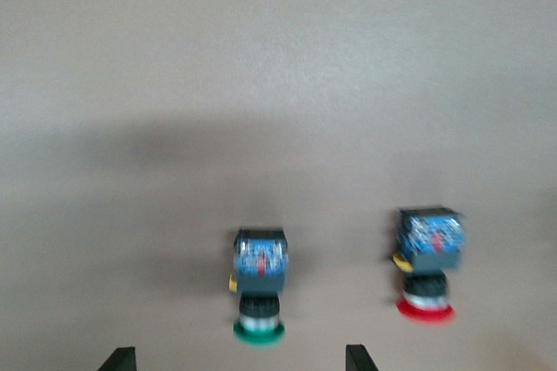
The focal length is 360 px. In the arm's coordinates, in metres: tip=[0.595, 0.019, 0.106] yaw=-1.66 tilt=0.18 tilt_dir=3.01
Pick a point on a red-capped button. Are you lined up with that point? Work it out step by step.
Red-capped button: pixel (427, 267)
Spot straight below the gripper: (247, 279)
Gap right in the image ≈ 0.120 m
Gap up in the image ≈ 0.007 m
Image right, in the arm's axes = (cos(yaw), sin(yaw)) = (cos(-1.66), sin(-1.66)) = (-0.089, -0.996)
Image up, in the arm's axes = (-sin(yaw), cos(yaw)) = (0.996, -0.089)
Move = gap right × image right + gap up × image up = 0.120 × (-0.089, -0.996) + 0.007 × (0.996, -0.089) = (-0.004, -0.120) m
Goal = tip + move = (0.595, 0.019) + (-0.004, -0.120) = (0.591, -0.101) m
Distance to move = √((-0.004)² + (-0.120)²) = 0.120 m
Lined up (within 0.02 m)? 0.120 ≥ 0.02, so no
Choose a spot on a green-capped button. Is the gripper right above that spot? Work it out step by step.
Green-capped button: pixel (261, 288)
Spot straight below the gripper: (247, 279)
Gap right in the image ≈ 0.009 m
Gap up in the image ≈ -0.008 m
Image right, in the arm's axes = (cos(yaw), sin(yaw)) = (cos(-1.66), sin(-1.66)) = (-0.089, -0.996)
Image up, in the arm's axes = (-sin(yaw), cos(yaw)) = (0.996, -0.089)
Move = gap right × image right + gap up × image up = 0.009 × (-0.089, -0.996) + (-0.008) × (0.996, -0.089) = (-0.009, -0.008) m
Goal = tip + move = (0.595, 0.019) + (-0.009, -0.008) = (0.586, 0.011) m
Distance to move = √((-0.009)² + (-0.008)²) = 0.012 m
Lined up (within 0.02 m)? 0.012 < 0.02, so yes
